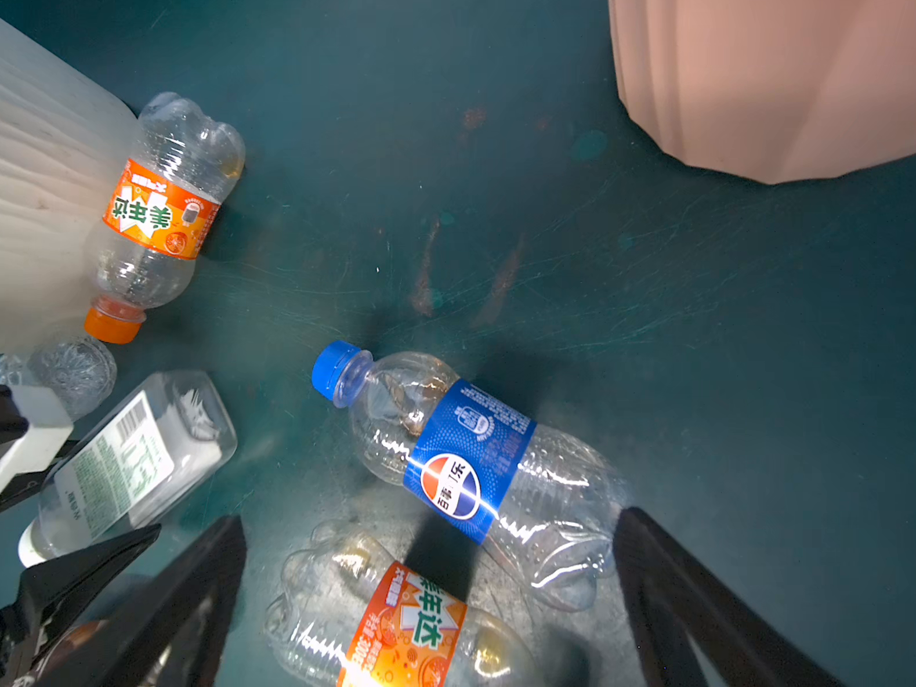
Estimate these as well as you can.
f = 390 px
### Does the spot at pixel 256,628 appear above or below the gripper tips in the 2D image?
In the 2D image, the spot at pixel 256,628 is below the gripper tips.

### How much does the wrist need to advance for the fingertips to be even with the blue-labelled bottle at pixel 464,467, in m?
It's 0.06 metres.

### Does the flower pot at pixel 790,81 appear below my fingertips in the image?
No.

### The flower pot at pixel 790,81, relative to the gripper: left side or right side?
Should be right.

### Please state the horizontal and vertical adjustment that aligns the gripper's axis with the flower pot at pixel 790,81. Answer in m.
In gripper coordinates, pointing the fingers straight at the flower pot at pixel 790,81 calls for a shift of 0.11 metres to the right and 0.09 metres up.

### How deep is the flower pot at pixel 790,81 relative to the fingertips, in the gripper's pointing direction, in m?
0.06 metres forward.

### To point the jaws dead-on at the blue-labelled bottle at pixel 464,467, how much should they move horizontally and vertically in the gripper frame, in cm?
It's 2 centimetres to the right and 4 centimetres down.

